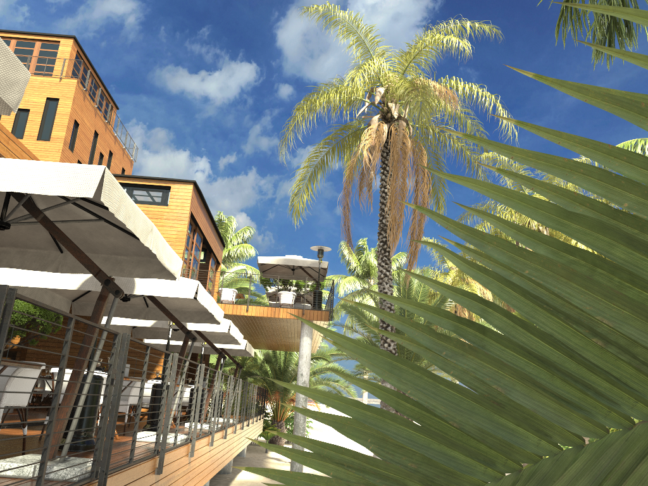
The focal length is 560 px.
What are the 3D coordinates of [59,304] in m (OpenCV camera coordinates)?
(-3.95, 1.07, 8.37)

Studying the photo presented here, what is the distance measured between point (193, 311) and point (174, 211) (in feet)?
30.8

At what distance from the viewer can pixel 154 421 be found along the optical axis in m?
8.63

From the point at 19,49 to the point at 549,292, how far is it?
34.8 meters

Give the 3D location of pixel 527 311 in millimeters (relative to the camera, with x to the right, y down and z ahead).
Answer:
(155, 60, 429)

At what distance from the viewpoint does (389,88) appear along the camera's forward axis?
1485 cm

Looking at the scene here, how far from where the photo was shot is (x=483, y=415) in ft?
1.41

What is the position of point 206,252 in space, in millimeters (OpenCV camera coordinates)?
(-5257, 891, 25128)

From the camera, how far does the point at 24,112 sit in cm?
2723

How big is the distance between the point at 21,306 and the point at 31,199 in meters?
6.90

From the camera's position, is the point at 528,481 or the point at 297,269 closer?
the point at 528,481

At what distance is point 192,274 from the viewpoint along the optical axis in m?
19.5

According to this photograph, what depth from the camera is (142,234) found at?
4195mm

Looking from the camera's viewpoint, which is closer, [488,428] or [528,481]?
[528,481]

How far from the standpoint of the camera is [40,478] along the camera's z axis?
9.78 feet

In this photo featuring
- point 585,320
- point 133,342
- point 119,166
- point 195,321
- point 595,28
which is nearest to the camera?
point 585,320

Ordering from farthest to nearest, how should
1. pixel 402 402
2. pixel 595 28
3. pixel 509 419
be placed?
pixel 595 28 → pixel 402 402 → pixel 509 419

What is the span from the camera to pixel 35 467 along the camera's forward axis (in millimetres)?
3690

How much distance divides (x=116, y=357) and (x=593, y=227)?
4.17 metres

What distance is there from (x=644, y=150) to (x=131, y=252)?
2197 centimetres

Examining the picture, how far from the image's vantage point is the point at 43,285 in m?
6.49

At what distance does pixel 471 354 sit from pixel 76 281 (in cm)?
678

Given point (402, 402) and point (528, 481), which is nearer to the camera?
point (528, 481)
